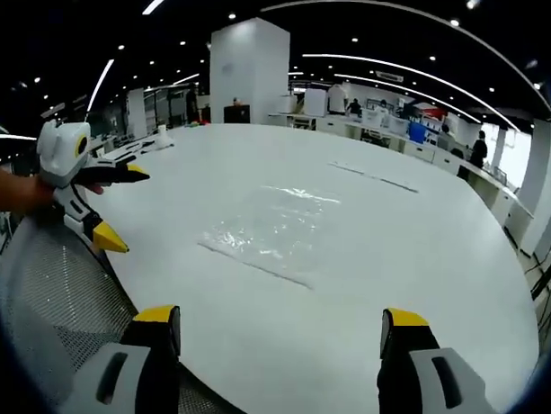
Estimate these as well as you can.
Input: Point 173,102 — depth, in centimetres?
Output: I'd say 451.6cm.
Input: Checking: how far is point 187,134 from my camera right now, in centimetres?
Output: Maybe 106.5cm.
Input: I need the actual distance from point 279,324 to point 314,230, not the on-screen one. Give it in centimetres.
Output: ~15.8cm
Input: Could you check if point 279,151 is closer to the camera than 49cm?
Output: No
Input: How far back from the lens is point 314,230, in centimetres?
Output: 28.4cm.
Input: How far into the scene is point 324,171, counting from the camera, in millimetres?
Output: Somewhere near 506mm.
